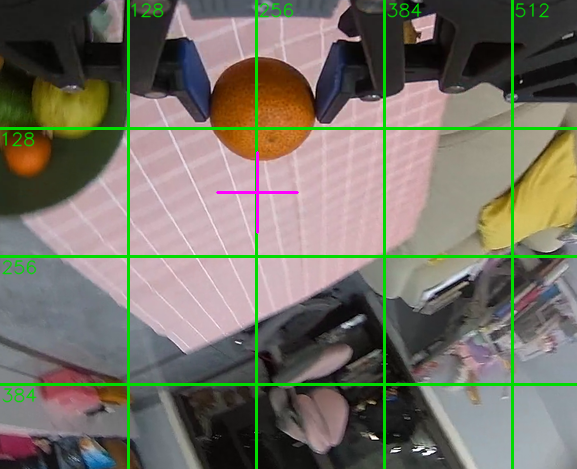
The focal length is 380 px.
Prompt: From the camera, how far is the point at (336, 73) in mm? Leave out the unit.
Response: 101

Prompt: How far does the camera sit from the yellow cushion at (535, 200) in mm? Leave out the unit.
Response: 1120

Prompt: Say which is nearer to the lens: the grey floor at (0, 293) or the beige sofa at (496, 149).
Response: beige sofa

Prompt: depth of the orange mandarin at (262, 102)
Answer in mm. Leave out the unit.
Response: 121

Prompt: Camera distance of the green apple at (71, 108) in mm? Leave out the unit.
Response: 225

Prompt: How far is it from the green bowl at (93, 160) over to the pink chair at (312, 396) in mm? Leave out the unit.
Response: 2212

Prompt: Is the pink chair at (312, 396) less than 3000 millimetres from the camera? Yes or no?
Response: Yes

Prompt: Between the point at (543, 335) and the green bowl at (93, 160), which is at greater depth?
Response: point at (543, 335)

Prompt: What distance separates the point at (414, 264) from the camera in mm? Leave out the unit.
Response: 1338

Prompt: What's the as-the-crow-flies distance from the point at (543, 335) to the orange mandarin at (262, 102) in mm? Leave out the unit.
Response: 2276

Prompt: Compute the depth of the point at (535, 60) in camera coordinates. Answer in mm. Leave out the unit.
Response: 125

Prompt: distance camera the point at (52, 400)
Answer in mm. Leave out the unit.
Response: 1587

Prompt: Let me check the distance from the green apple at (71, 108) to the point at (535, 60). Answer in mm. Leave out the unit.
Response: 274

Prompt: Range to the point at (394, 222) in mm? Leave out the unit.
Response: 894

